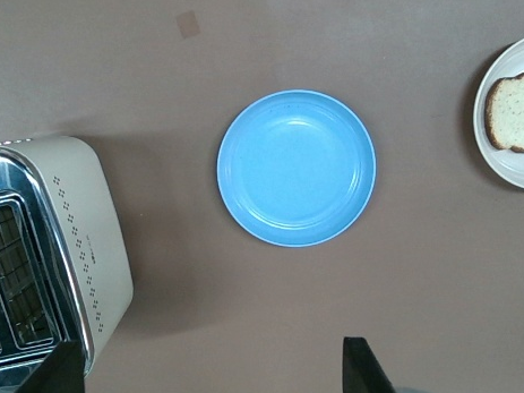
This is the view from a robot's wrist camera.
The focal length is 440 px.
To center the blue plate at (x=297, y=169) on the tool axis, the gripper moves 7.9 cm right and 4.2 cm up.
